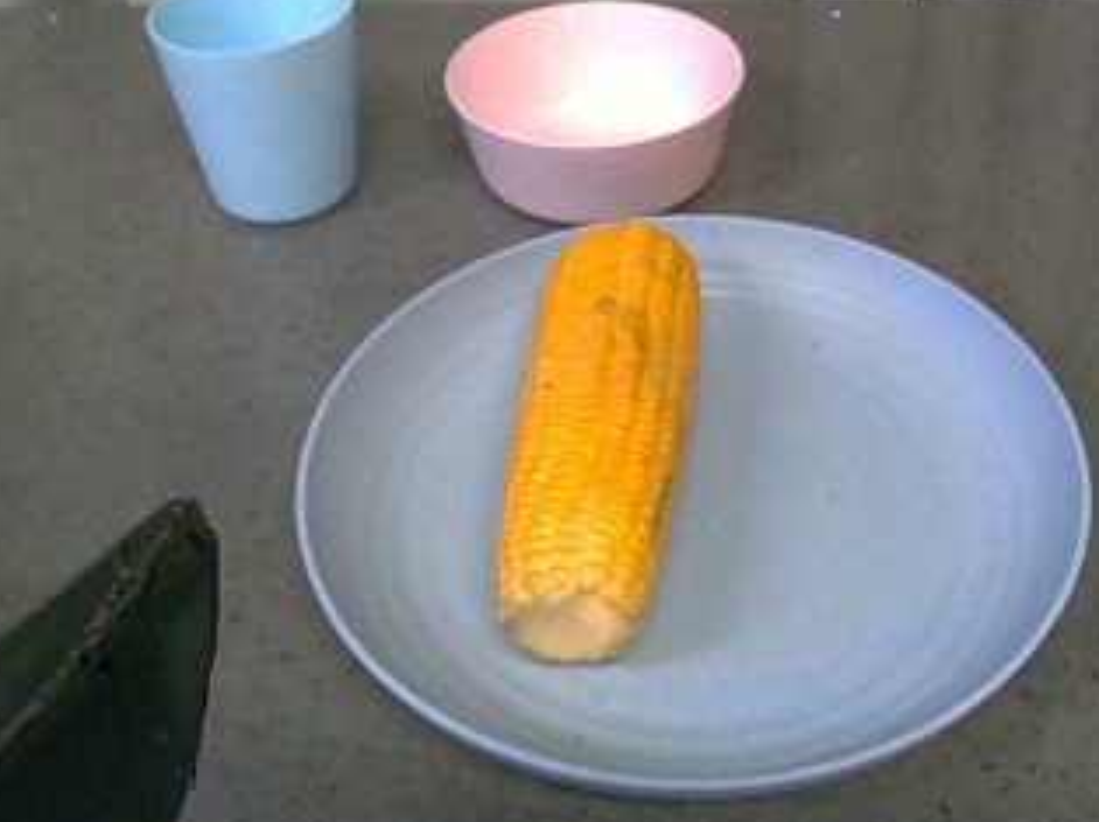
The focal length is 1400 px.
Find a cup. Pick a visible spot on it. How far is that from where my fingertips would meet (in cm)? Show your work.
Where the fingertips would meet: pixel (782, 532), depth ≈ 10.0 cm
Cup: pixel (232, 78), depth ≈ 50.4 cm
Ahead = object depth - fingertip depth = 50.4 - 10.0 = 40.4 cm
Right of the fingertips ≈ -16.7 cm
Down from the fingertips ≈ -7.3 cm
Straight-line distance = sqrt(ahead^2 + right^2 + down^2) = sqrt(40.4^2 + (-16.7)^2 + (-7.3)^2) = 44.3 cm
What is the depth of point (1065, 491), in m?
0.390
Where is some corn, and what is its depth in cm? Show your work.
Position in the image: (596, 445)
Edges: (514, 427), (680, 455)
Apparent size = sqrt((680 - 514)^2 + (455 - 427)^2) = 168 px
True size ≈ 4.7 cm
Depth = focal length * true size / apparent size = 1400 * 4.7 / 168 = 39.2 cm
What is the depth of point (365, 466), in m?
0.408
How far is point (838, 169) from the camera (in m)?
0.581
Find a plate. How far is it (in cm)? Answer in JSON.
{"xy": [887, 491], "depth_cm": 41.7}
